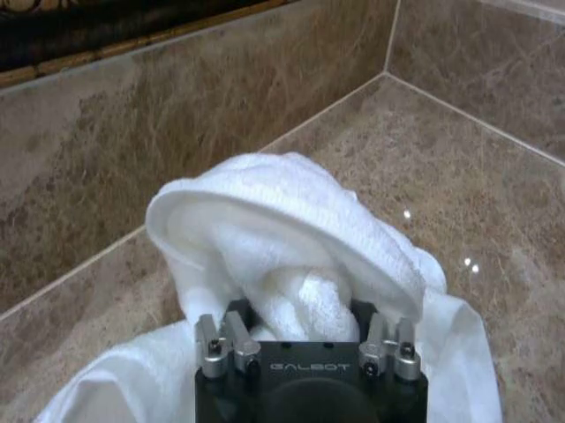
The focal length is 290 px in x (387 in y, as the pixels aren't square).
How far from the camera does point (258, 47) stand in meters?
0.299

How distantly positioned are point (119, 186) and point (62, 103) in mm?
66

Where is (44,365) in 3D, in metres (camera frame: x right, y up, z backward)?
(-0.178, -0.084, -0.210)

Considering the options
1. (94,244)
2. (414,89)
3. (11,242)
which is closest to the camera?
(11,242)

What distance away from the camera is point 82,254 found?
251 mm

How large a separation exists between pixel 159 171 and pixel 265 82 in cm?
13.7

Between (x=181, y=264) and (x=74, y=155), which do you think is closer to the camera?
(x=181, y=264)

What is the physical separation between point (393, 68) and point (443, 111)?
107mm

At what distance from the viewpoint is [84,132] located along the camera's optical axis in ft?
0.706

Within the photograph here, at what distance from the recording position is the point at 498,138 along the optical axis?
0.413 m

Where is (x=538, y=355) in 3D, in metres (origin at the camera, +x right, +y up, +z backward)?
(0.207, -0.087, -0.233)

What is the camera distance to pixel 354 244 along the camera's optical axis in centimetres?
14.8

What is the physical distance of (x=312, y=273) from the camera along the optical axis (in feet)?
0.512

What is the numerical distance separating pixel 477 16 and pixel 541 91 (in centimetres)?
11.3

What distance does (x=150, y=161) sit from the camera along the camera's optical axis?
0.263 metres

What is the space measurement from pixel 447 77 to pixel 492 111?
0.245ft

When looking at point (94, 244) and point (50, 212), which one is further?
point (94, 244)

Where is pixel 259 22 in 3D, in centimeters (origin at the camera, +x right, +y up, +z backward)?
(-2.7, 14.6, -28.9)

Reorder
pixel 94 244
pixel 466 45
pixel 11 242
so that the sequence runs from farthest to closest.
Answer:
pixel 466 45 → pixel 94 244 → pixel 11 242

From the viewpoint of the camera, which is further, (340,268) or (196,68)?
(196,68)

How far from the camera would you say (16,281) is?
0.222 metres

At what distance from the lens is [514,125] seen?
15.99 inches

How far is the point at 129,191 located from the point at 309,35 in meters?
0.242
